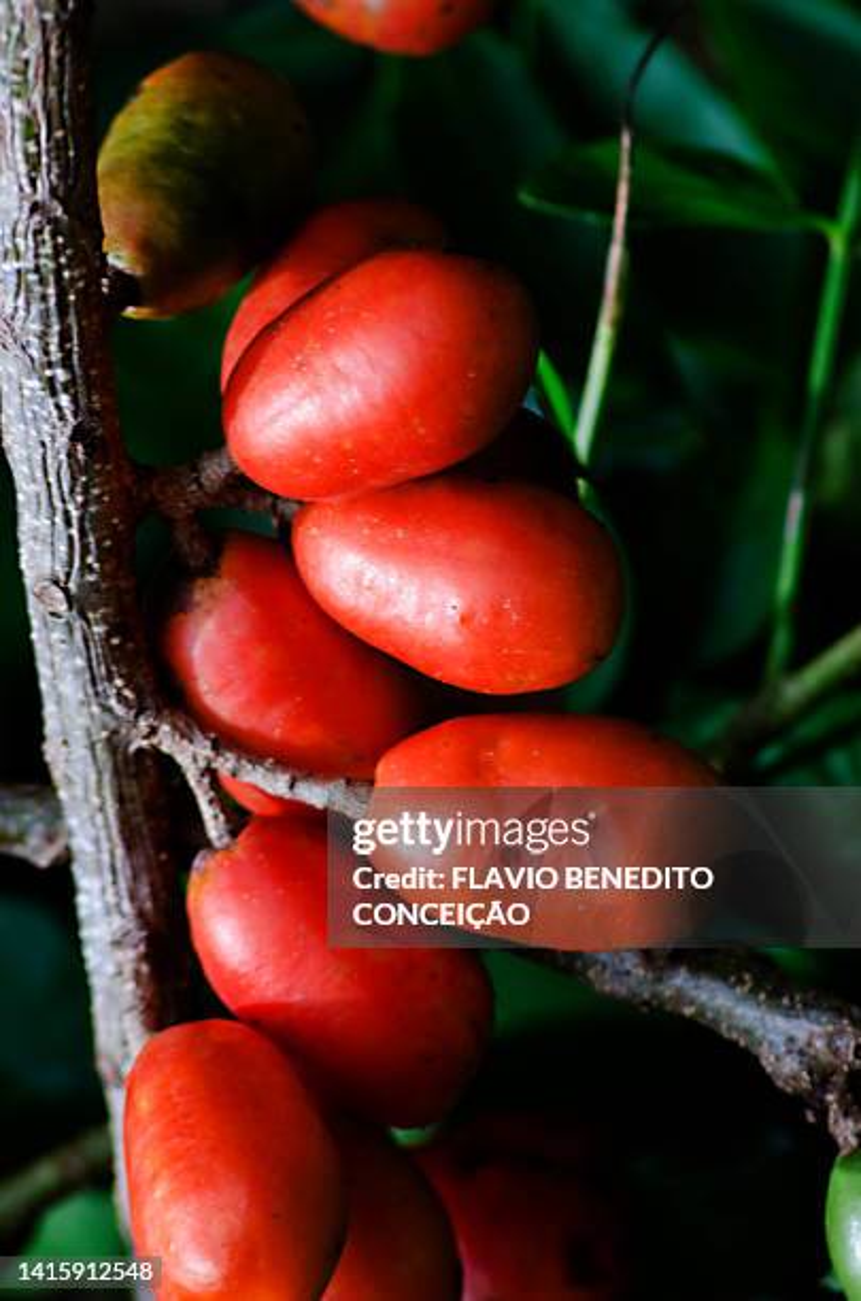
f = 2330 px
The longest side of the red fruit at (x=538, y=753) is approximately 33 millimetres.
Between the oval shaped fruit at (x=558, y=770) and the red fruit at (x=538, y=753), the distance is 3 millimetres.
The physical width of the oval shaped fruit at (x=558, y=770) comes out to 24 millimetres.
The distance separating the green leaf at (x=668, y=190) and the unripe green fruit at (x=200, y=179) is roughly 92 millimetres.
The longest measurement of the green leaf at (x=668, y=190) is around 41 millimetres.
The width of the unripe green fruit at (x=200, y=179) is 21 millimetres.
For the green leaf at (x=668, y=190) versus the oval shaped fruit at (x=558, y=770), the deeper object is the green leaf.
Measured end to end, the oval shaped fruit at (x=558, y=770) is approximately 35 millimetres.
